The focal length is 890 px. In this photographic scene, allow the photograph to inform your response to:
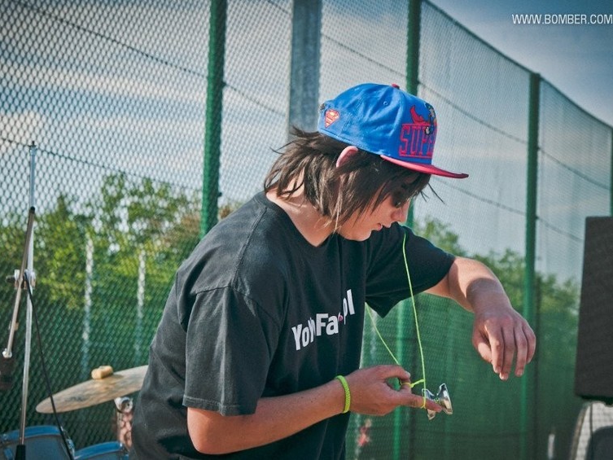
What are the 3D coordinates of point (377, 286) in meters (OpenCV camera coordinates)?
(0.23, 0.19, 2.96)

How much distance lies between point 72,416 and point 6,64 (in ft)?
5.99

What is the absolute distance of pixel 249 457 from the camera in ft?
7.51

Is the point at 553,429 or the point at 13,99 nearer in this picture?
the point at 13,99

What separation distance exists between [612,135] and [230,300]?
33.7ft

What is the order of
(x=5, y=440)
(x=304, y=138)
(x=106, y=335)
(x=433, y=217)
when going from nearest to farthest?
(x=304, y=138) → (x=5, y=440) → (x=106, y=335) → (x=433, y=217)

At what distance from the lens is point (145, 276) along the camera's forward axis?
465cm

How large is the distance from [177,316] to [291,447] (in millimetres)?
467

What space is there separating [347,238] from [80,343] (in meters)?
2.29

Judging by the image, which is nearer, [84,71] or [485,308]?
[485,308]

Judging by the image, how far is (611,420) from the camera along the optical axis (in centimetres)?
689

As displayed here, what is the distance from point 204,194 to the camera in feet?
15.7

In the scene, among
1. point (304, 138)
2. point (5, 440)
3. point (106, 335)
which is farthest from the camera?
point (106, 335)

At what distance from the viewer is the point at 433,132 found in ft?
8.14

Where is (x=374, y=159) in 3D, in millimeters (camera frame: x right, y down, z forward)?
(183, -189, 2390)

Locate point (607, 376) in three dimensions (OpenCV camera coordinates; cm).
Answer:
(155, 76, 464)

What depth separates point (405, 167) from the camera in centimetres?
236

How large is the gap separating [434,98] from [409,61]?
416 mm

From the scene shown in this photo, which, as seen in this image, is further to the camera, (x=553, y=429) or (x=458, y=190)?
(x=553, y=429)

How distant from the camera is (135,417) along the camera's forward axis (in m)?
2.39

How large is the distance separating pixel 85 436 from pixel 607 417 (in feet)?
13.7

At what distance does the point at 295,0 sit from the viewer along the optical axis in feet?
15.9

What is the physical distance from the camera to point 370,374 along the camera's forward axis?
2286 millimetres
